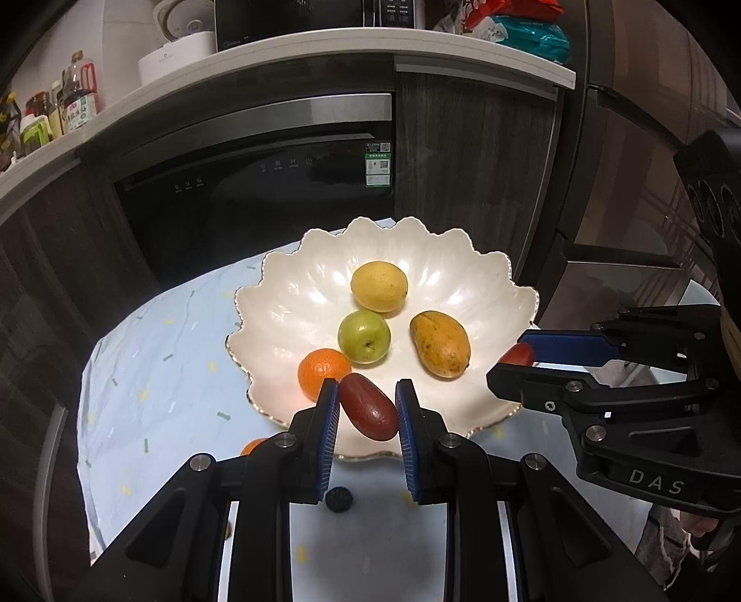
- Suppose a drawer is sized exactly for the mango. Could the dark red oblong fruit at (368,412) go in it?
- Yes
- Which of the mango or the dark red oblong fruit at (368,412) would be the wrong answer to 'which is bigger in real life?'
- The dark red oblong fruit
